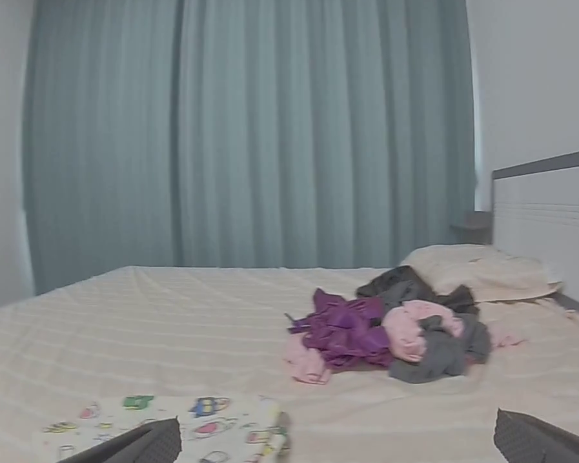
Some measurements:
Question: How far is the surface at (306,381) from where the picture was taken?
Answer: 0.56m

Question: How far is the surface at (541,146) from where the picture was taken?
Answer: 0.97m

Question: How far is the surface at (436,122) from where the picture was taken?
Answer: 1.74m

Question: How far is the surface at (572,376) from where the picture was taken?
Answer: 0.44m

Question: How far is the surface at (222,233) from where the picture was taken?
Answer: 2.02m

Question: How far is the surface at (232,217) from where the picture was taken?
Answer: 1.99m

